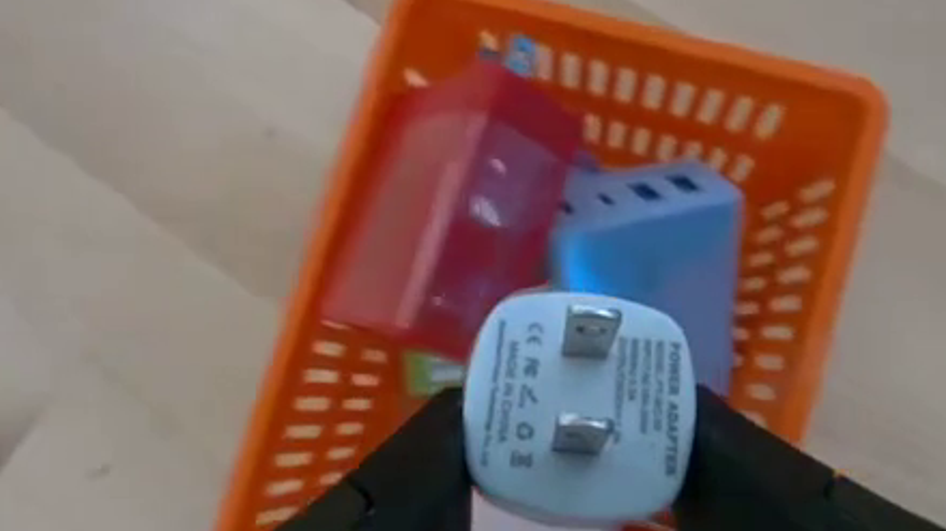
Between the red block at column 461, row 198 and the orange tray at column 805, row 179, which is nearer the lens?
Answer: red block
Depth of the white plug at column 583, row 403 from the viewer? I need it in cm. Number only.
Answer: 9.0
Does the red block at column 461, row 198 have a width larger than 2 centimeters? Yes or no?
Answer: yes
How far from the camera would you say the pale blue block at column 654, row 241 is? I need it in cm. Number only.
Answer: 15.2
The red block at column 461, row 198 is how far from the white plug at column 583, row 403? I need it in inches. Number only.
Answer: 2.3
